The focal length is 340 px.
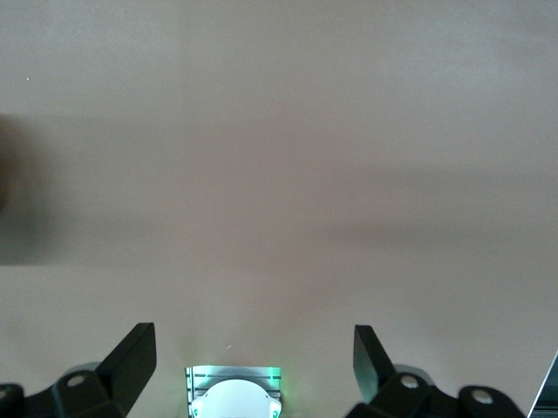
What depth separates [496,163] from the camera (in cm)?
55.6

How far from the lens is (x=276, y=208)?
1.875 ft

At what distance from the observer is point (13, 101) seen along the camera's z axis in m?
0.499

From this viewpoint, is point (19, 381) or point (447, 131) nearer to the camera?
point (447, 131)

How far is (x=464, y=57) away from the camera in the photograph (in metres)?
0.498

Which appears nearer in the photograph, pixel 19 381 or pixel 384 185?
pixel 384 185

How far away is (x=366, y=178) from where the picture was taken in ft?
1.830

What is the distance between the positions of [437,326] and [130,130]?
669 mm

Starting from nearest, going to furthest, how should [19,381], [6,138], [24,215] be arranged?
[6,138] → [24,215] → [19,381]

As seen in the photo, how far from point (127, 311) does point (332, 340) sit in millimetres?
400

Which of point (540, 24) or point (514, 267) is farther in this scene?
point (514, 267)

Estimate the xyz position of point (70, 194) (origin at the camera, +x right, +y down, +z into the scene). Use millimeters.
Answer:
(-348, -26, 552)

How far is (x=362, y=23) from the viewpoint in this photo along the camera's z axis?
0.478 m

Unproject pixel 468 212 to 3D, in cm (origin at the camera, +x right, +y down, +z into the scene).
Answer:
(32.7, 0.4, 58.5)

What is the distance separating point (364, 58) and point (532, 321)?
616 millimetres

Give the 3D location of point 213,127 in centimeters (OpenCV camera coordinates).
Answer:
(-10.5, -12.8, 52.2)

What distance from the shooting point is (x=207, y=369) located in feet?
2.259

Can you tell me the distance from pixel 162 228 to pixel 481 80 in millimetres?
563

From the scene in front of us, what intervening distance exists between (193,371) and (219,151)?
1.504 ft

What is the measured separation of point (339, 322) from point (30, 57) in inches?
26.36

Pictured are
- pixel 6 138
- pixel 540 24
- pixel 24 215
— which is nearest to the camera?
pixel 540 24

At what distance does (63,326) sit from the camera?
64.1 centimetres

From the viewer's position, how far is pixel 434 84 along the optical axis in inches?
20.06
